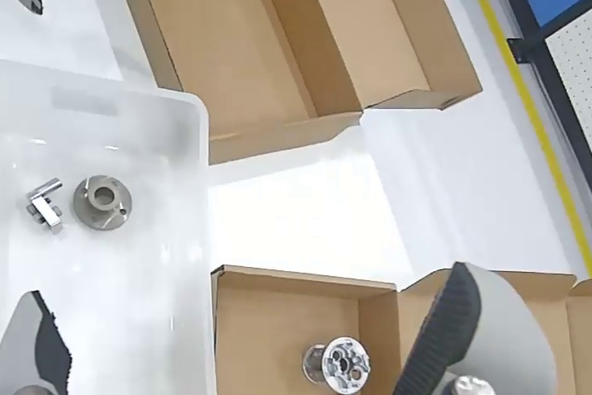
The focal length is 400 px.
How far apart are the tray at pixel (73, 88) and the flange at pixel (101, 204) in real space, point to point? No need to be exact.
Roughly 11 cm in a straight line.

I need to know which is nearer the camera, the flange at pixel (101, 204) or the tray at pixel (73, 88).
Closer: the tray

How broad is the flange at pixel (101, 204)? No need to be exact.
6 cm, roughly.

